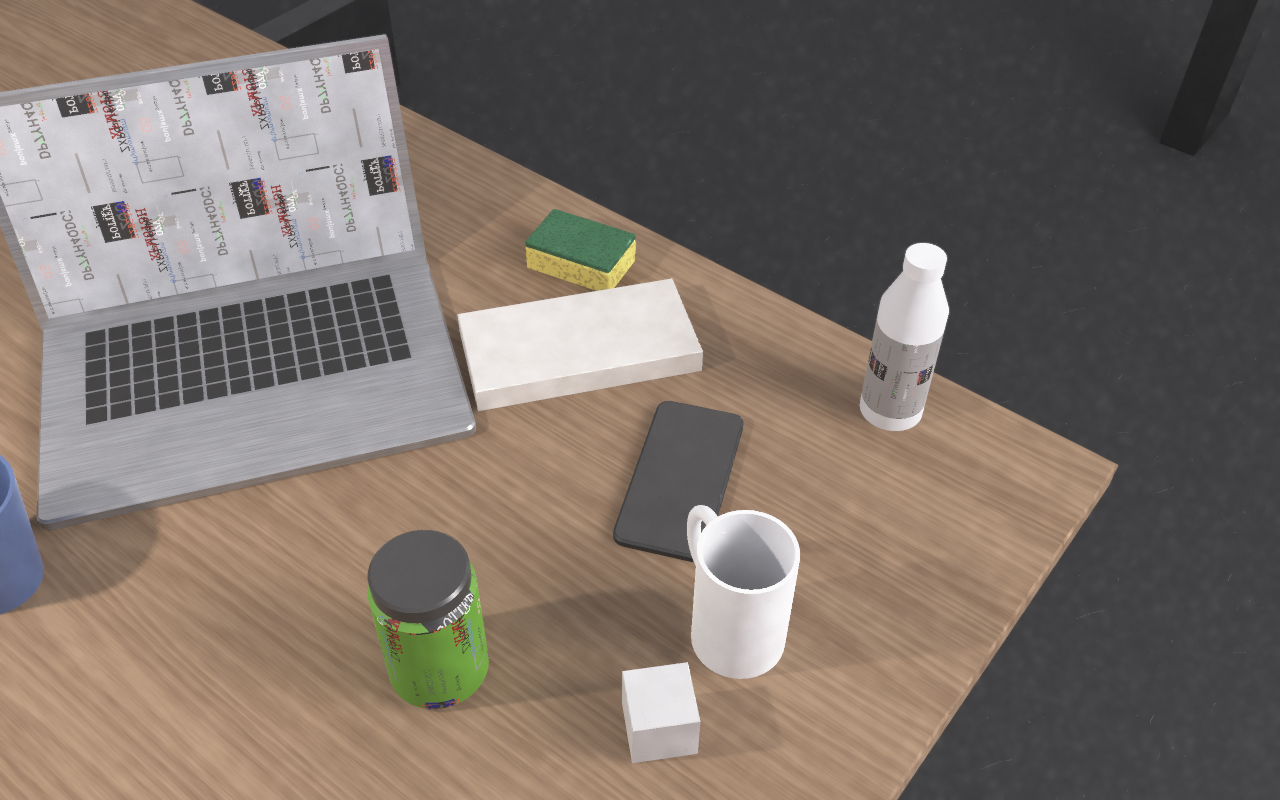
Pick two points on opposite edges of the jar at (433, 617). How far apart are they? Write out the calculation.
Actual size ≈ 6.5 cm
Endpoints: (377, 632), (480, 606)
Size in pixels = √((480 − 377)² + (632 − 606)²) = 106 px
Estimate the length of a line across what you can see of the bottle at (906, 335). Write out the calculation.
Actual size ≈ 5.0 cm
Endpoints: (875, 328), (939, 344)
Size in pixels = √((939 − 875)² + (344 − 328)²) = 66 px
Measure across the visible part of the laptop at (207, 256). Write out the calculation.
Actual size ≈ 34.2 cm
Endpoints: (166, 67), (258, 483)
Size in pixels = √((258 − 166)² + (483 − 67)²) = 426 px
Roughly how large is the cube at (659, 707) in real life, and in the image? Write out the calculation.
Actual size ≈ 5.9 cm
Endpoints: (654, 667), (667, 757)
Size in pixels = √((667 − 654)² + (757 − 667)²) = 91 px
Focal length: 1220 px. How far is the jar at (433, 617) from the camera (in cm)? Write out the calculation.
Distance = focal length × actual size / size in pixels = 1220 × 6.5 / 106 = 74.8 cm
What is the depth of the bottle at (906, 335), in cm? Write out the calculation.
Distance = focal length × actual size / size in pixels = 1220 × 5.0 / 66 = 92.4 cm
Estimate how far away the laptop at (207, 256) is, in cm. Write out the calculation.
Distance = focal length × actual size / size in pixels = 1220 × 34.2 / 426 = 97.9 cm
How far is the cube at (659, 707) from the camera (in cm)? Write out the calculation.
Distance = focal length × actual size / size in pixels = 1220 × 5.9 / 91 = 79.1 cm
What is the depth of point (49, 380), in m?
1.01
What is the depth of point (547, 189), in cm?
121.9
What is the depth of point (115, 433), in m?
0.98
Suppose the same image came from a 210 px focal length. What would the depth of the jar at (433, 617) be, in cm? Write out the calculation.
Distance = focal length × actual size / size in pixels = 210 × 6.5 / 106 = 12.9 cm
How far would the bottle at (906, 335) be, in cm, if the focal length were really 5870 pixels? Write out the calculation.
Distance = focal length × actual size / size in pixels = 5870 × 5.0 / 66 = 444.7 cm
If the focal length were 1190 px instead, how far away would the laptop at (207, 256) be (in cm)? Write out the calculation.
Distance = focal length × actual size / size in pixels = 1190 × 34.2 / 426 = 95.5 cm
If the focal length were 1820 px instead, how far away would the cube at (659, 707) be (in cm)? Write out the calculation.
Distance = focal length × actual size / size in pixels = 1820 × 5.9 / 91 = 118.0 cm
